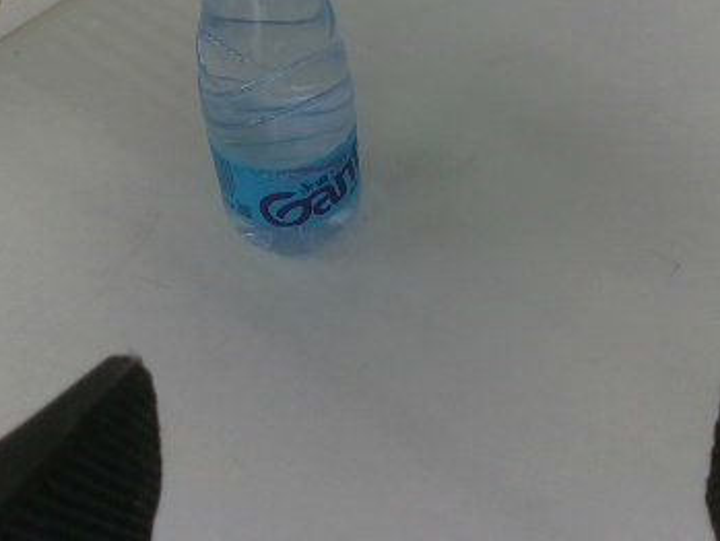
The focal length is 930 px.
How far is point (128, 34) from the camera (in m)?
0.549
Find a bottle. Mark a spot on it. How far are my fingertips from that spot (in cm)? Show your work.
Where the fingertips would meet: at (442, 416), depth ≈ 11.9 cm
Bottle: at (273, 62), depth ≈ 35.2 cm
Forward = object depth - fingertip depth = 35.2 - 11.9 = 23.3 cm
Right of the fingertips ≈ -5.1 cm
Down from the fingertips ≈ -7.1 cm
Total distance = √(forward² + right² + down²) = √(23.3² + (-5.1)² + (-7.1)²) = 24.9 cm
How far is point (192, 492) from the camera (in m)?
0.348
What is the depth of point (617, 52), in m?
0.524
